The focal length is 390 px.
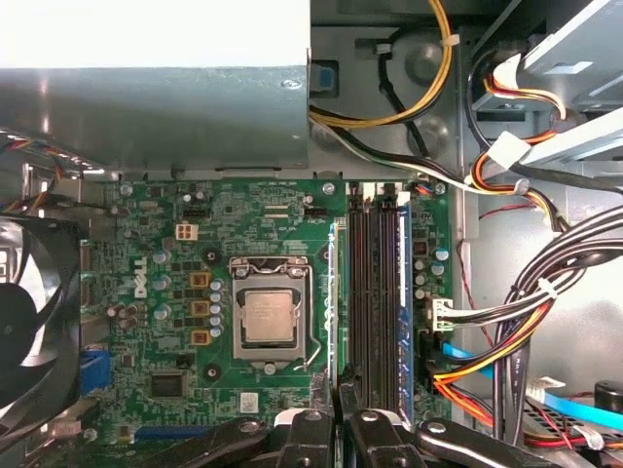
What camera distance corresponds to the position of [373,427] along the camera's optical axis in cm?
9.8

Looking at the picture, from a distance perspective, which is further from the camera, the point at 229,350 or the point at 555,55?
the point at 229,350

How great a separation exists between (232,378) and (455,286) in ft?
0.525

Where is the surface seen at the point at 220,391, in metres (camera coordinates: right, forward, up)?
(-0.058, 0.249, -0.098)

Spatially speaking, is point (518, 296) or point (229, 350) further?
point (229, 350)

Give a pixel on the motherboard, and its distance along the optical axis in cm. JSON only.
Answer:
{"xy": [224, 209], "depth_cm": 25.2}

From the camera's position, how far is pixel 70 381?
7.47 inches

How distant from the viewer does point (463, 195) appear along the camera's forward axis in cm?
25.9

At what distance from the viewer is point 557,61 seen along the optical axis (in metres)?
0.191

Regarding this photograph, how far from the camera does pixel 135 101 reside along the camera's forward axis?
138mm

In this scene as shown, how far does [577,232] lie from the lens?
194 millimetres

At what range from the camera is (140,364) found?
24.9 centimetres

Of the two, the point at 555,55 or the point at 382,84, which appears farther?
the point at 382,84

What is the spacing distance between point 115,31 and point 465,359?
0.699 ft

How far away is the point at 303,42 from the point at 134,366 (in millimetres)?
225

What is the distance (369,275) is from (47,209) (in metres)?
0.189

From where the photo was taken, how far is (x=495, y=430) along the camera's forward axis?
0.198 metres

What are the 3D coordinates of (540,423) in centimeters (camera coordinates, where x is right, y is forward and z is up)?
(13.7, 22.6, -10.9)
